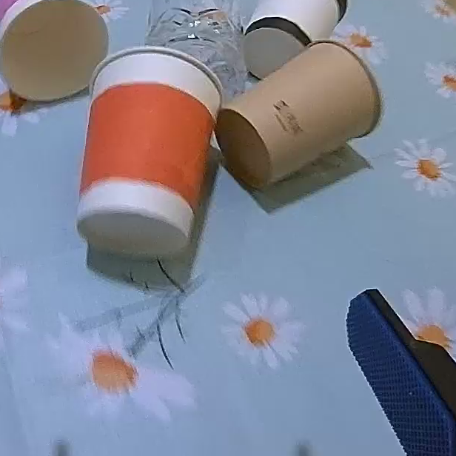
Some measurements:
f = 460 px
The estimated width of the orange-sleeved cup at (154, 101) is 5.9 cm.
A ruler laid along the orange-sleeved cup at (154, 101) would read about 10.7 cm.
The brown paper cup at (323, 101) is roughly 5.5 cm across.
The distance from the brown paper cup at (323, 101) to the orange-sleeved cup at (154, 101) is 9.7 cm.
